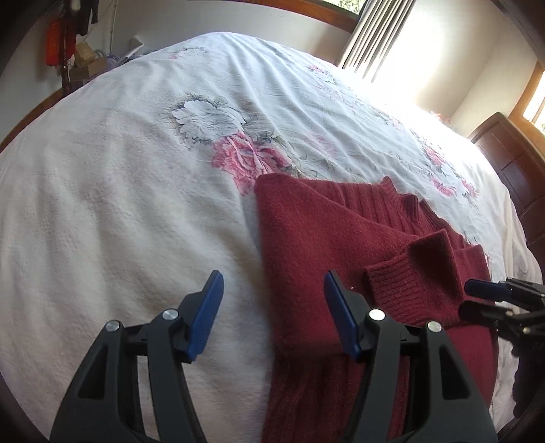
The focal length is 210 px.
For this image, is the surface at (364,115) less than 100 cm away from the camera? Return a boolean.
true
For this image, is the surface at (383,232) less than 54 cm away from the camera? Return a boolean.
true
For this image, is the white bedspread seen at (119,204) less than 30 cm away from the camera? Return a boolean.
true
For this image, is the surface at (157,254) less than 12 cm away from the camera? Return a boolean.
false
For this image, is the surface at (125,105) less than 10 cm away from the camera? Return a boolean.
false
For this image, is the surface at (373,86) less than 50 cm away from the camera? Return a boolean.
false
